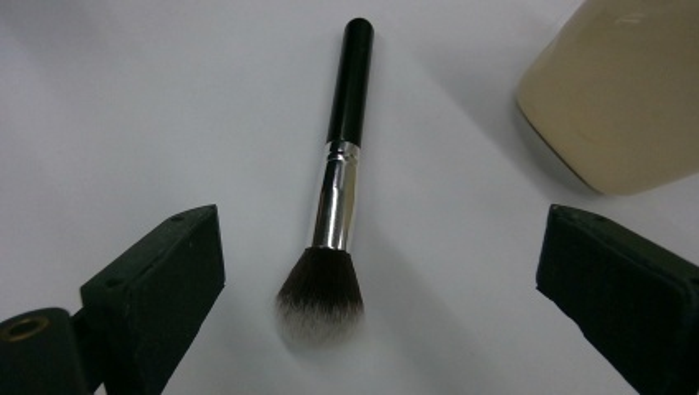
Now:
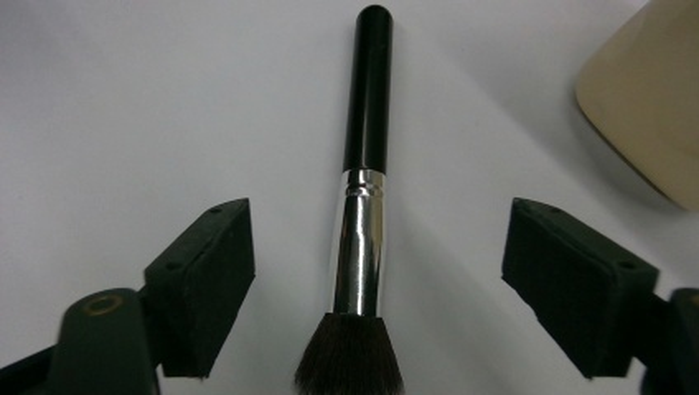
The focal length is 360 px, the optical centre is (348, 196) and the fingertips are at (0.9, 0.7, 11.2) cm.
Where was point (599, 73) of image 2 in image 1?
[531, 81]
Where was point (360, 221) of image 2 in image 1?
[336, 179]
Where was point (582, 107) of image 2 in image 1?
[523, 110]
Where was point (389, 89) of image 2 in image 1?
[367, 84]
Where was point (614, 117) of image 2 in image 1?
[543, 117]
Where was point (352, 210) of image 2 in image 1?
[331, 170]
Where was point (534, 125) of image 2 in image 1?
[486, 124]
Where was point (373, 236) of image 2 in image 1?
[345, 191]
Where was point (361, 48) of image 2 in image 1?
[347, 51]
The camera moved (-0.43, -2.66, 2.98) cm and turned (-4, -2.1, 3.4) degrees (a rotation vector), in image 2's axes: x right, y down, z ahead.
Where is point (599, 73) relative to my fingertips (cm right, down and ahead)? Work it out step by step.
Match in image 1: (531, 81)
Lens distortion: small
Without the rotation = (531, 81) rotated by (4, 2.1, -3.4) degrees = (545, 38)
Parallax in x = 545 - 599 = -54 px
Pixels from centre = 545 - 348 = 197 px
Depth = (focal length · move right - pixels from centre · move ahead) / parallax = (360 · (-0.43) - 197 · 2.98) / (-54) = (-154.8 - 587.06) / (-54) = -741.86 / (-54) = 13.7 cm
Right of the camera ≈ 9.7 cm
Down from the camera ≈ -4.8 cm
Offset = (right, down, depth) - fingertips = (9.7, -4.8, 13.7) - (0.9, 0.7, 11.2) = (8.8, -5.5, 2.5) cm
Between the fingers? no
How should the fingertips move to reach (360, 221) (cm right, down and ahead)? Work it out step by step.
Match in image 1: (336, 179)
Lens distortion: small
Without the rotation = (336, 179) rotated by (4, 2.1, -3.4) degrees = (347, 154)
Parallax in y = 154 - 221 = -67 px
Pixels from centre = 154 - 196 = -42 px
Depth = (focal length · move down - pixels from centre · move ahead) / parallax = (360 · (-2.66) - (-42) · 2.98) / (-67) = (-957.6 - (-125.16)) / (-67) = -832.44 / (-67) = 12.4 cm
Right of the camera = (x - centre x) · depth / focal length = (360 - 348) · 12.4 / 360 = 0.4 cm
Down from the camera = (y - centre y) · depth / focal length = (221 - 196) · 12.4 / 360 = 0.9 cm
Offset = (right, down, depth) - fingertips = (0.4, 0.9, 12.4) - (0.9, 0.7, 11.2) = (-0.5, 0.2, 1.2) cm
Between the fingers? maybe
